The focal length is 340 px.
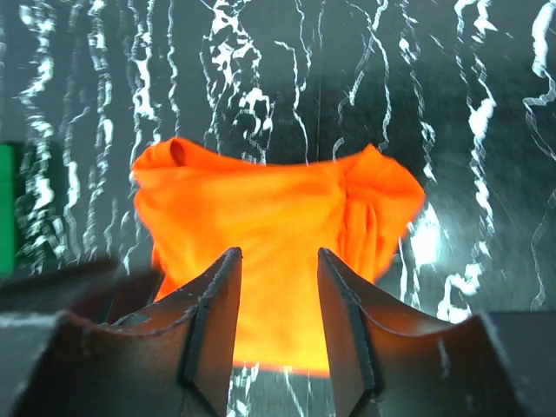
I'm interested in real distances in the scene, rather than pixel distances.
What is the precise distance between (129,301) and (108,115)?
275 millimetres

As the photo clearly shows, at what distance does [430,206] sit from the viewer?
0.894ft

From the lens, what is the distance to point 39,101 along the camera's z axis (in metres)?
0.417

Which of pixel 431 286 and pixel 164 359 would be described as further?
pixel 431 286

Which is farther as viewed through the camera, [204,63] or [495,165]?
[204,63]

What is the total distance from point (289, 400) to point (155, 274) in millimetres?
201

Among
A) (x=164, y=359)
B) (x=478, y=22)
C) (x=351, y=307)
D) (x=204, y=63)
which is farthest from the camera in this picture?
(x=204, y=63)

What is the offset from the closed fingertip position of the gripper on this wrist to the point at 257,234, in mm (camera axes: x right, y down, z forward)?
(-19, -1, 141)

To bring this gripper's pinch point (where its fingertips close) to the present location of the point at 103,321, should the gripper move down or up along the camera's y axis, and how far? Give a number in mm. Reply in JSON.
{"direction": "down", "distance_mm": 35}

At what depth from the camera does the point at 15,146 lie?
1.431 ft

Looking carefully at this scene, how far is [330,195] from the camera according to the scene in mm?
266

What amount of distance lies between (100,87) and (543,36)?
41.8 cm

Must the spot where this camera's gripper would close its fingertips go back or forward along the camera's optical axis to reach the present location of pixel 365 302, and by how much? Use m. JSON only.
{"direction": "back", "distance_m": 0.063}

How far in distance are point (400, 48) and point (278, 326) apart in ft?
0.810

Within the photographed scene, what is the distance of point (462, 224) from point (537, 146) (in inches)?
2.98

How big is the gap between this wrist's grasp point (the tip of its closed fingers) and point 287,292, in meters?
0.138

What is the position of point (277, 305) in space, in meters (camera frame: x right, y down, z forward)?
(-0.003, 0.077, 0.280)

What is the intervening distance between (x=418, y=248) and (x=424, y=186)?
0.051 metres

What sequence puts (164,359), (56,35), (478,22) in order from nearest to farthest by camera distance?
1. (164,359)
2. (478,22)
3. (56,35)

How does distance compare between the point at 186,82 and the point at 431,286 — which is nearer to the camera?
the point at 431,286

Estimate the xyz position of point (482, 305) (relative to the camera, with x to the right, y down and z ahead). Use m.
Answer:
(0.157, 0.073, 0.264)

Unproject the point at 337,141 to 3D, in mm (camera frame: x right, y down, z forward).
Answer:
(49, -62, 295)

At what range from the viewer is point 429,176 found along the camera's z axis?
0.272 meters

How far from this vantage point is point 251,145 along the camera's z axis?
323 millimetres

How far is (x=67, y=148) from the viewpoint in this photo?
40.5cm

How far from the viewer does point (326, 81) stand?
0.970 ft

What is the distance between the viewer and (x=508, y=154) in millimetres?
252
